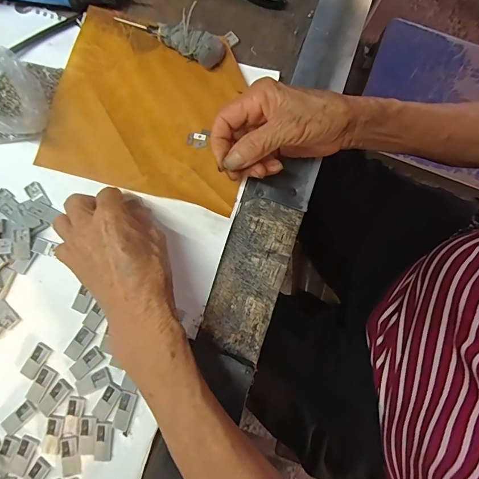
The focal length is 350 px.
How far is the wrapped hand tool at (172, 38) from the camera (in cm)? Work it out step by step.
Opposite edges: (115, 17), (212, 69)
True size across the line of sight ≈ 11.0 cm
Size in the image = √((212 − 115)² + (69 − 17)²) = 110 px
Depth = focal length × true size / size in the image = 350 × 11.0 / 110 = 35.0 cm
